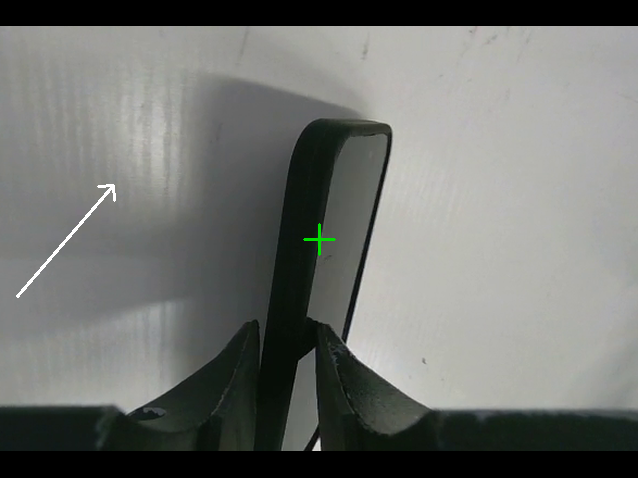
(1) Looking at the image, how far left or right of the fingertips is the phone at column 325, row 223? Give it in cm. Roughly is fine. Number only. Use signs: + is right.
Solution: +1
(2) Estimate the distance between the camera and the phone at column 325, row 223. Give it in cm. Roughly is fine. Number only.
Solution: 13
